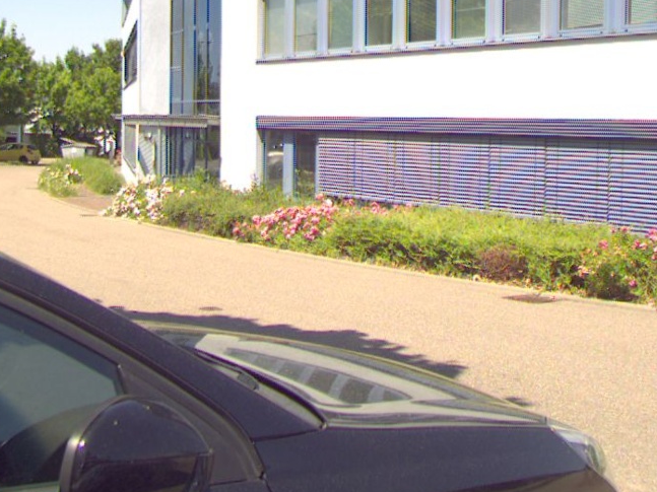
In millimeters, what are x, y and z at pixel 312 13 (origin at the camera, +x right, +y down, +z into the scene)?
(-366, -4941, 21921)

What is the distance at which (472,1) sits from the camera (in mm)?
18043

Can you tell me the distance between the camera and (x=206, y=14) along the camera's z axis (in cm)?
2843

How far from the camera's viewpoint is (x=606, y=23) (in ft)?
51.8

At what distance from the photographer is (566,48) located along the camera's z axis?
53.2 feet

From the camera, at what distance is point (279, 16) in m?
22.6

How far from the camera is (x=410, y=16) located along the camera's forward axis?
21232 mm

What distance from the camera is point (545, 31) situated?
16.7 metres

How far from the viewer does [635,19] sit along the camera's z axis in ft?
50.3

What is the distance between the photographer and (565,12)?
645 inches
